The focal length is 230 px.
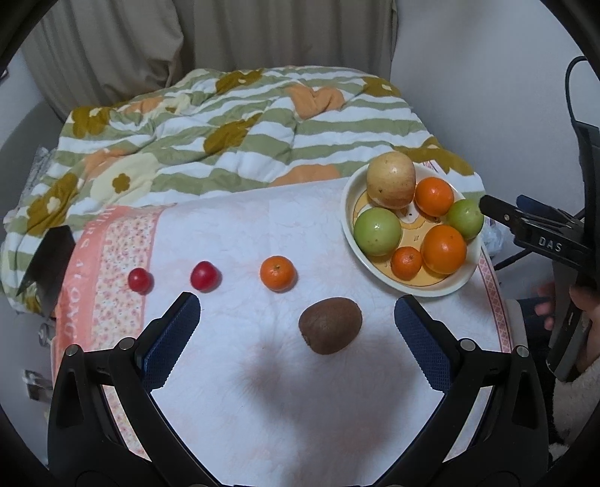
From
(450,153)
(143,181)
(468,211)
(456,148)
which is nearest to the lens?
(468,211)

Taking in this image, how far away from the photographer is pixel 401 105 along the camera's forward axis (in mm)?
747

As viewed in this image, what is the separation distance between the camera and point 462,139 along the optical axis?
681 millimetres

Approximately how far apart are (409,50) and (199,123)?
3.370ft

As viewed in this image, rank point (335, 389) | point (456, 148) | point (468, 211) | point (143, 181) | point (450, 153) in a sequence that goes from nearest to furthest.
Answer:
point (335, 389) < point (468, 211) < point (450, 153) < point (143, 181) < point (456, 148)

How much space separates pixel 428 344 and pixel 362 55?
1.491m

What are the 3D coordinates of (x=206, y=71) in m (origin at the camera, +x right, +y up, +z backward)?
(-0.484, 0.821, -0.927)

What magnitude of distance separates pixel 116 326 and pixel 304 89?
87.5 centimetres

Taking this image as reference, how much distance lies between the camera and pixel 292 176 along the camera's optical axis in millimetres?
539

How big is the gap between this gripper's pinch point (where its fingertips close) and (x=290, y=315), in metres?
0.120

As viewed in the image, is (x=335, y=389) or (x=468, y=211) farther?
(x=468, y=211)

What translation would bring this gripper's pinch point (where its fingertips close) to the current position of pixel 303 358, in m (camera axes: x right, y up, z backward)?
(0.005, -0.098, -0.080)

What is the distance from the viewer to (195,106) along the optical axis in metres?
0.800

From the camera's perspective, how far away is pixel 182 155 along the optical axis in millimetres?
618

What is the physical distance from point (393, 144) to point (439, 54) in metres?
0.543

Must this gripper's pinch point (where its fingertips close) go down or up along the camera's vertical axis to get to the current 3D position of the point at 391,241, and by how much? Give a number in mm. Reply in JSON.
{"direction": "up", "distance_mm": 22}

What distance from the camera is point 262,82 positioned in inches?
33.63

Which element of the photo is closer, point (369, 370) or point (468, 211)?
point (369, 370)

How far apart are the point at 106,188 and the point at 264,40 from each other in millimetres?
1059

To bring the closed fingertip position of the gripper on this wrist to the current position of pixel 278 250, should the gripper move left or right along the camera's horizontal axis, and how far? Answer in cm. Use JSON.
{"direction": "left", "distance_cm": 2.5}

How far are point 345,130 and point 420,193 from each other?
500mm

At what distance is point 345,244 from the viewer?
0.278m

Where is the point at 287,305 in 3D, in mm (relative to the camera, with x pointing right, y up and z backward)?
(-12, -83, -241)

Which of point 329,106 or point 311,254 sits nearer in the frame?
point 311,254

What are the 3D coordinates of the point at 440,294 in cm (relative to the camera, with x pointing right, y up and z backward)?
(15.2, -7.0, -20.7)

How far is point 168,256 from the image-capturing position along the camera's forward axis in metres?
0.269

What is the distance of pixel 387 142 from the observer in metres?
0.617
